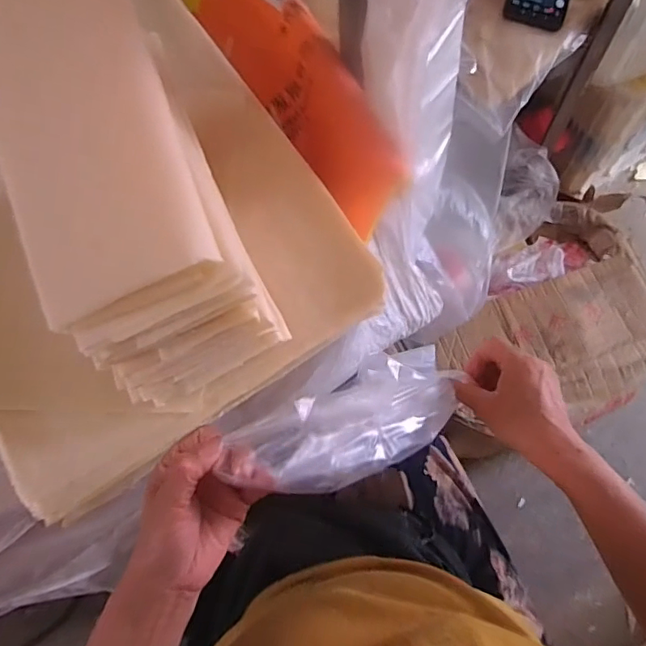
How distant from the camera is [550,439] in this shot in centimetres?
38.2

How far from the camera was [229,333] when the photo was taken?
380 mm

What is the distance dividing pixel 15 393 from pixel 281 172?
28.7cm

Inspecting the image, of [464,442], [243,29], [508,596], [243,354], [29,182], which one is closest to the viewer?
[29,182]

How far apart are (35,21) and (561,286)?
902mm

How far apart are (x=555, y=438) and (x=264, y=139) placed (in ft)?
1.173

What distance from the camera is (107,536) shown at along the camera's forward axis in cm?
48.5

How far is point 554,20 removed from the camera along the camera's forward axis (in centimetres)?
63.0

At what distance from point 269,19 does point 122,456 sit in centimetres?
46.3

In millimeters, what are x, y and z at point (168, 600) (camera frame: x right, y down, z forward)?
(-101, 184, 354)

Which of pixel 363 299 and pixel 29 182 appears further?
pixel 363 299

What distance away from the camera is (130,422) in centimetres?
42.0

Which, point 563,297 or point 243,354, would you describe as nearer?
point 243,354

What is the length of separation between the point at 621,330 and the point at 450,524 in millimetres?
608

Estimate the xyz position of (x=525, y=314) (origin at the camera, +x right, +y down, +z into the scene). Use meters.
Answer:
(0.386, -0.016, 0.951)

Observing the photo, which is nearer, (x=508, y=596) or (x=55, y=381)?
(x=55, y=381)

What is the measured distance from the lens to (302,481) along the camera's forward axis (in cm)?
35.7

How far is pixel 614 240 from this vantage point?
3.245 ft

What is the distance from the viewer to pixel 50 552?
0.485 meters

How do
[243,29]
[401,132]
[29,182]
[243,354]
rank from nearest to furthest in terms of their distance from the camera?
1. [29,182]
2. [243,354]
3. [401,132]
4. [243,29]

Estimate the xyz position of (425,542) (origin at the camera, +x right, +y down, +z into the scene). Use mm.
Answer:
(98, 209, 485)

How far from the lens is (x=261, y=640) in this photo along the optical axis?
391 mm

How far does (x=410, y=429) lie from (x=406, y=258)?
215 mm
